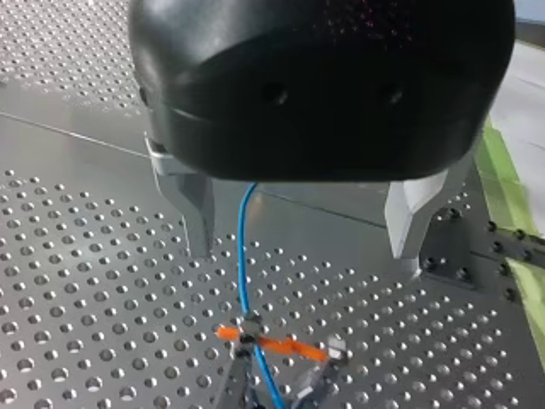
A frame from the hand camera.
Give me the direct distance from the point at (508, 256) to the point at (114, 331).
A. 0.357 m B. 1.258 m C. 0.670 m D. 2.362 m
A

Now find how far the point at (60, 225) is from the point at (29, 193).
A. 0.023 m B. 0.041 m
B

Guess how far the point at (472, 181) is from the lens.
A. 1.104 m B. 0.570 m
B

